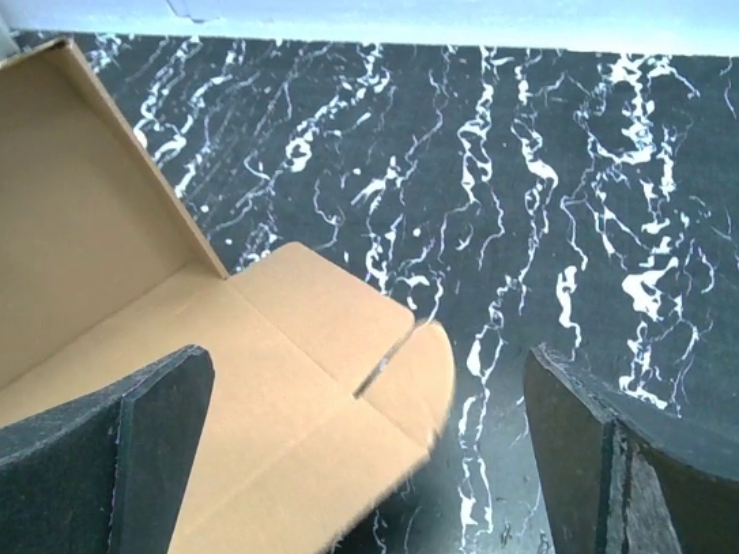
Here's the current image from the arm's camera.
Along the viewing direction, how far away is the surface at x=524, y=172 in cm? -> Around 49.3 cm.
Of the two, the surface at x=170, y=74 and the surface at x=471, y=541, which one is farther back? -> I think the surface at x=170, y=74.
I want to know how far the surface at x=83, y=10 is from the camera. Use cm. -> 74.0 cm.
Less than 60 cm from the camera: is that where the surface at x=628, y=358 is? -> Yes
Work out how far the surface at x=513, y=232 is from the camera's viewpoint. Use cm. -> 45.7 cm from the camera.
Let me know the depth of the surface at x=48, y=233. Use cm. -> Approximately 39.9 cm.
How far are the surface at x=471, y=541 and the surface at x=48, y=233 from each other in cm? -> Estimated: 33.2 cm.
